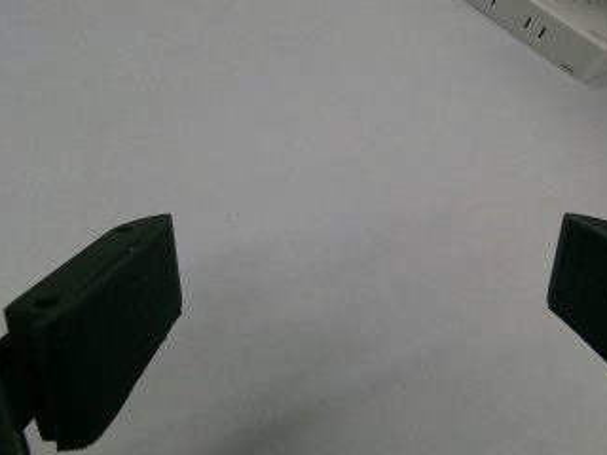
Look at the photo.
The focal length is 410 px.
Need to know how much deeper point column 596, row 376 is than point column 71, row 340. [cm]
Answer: 7.7
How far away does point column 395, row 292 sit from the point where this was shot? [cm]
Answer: 15.1
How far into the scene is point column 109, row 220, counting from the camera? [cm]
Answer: 15.8
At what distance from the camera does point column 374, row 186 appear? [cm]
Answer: 18.0
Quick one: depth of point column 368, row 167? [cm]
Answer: 18.6
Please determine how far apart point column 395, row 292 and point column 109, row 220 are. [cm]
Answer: 10.9
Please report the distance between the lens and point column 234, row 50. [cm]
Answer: 22.7
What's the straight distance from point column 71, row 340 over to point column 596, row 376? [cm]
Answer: 16.3
